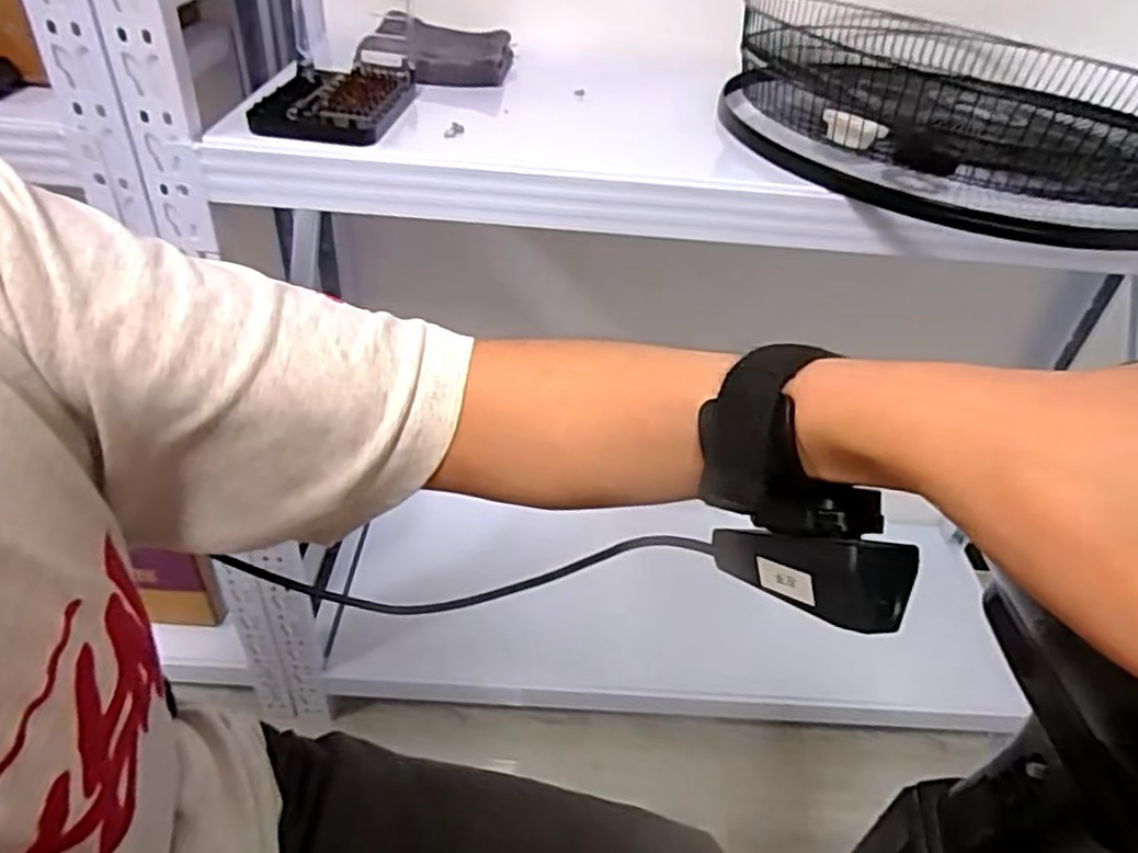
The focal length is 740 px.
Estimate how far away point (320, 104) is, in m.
0.660
